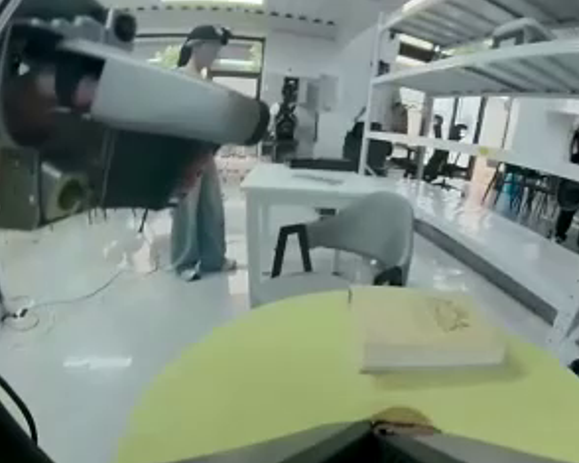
<question>What is the distance between the camera and the spot at <140, 450>?</question>
<answer>~9.7 inches.</answer>
<question>distance from camera to the spot at <170, 188>?</question>
<answer>~7.4 inches.</answer>
<question>Could you tell me how far apart the spot at <136, 194> and the spot at <442, 347> really are?</question>
<answer>~14.2 inches.</answer>
<question>Can you tell how far the spot at <176, 83> is from the camera?</question>
<answer>~5.1 inches.</answer>
<question>is the spot at <371, 253> more distant from the lens than the spot at <562, 172>
Reply YES or NO.</question>
<answer>YES.</answer>
<question>Camera distance of the spot at <442, 347>?</question>
<answer>~12.7 inches.</answer>
<question>From the camera, how far is the spot at <136, 194>?</question>
<answer>~7.5 inches.</answer>
